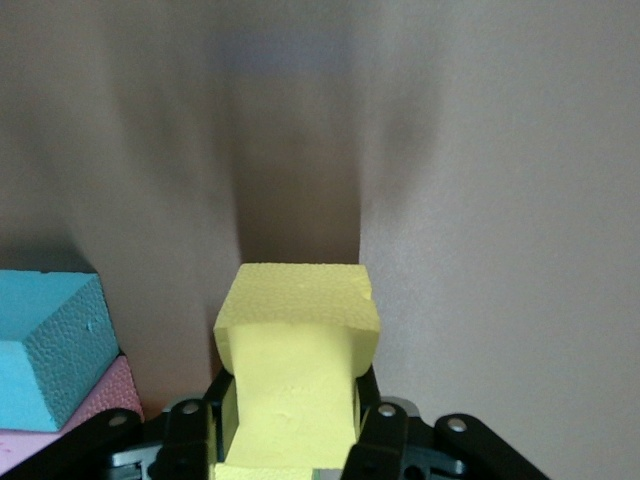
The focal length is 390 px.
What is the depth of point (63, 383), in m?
0.197
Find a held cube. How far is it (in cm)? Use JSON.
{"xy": [298, 345], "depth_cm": 13.2}
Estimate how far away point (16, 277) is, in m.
0.217
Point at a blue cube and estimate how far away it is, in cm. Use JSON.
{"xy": [49, 341], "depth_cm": 18.6}
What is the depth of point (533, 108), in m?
0.168
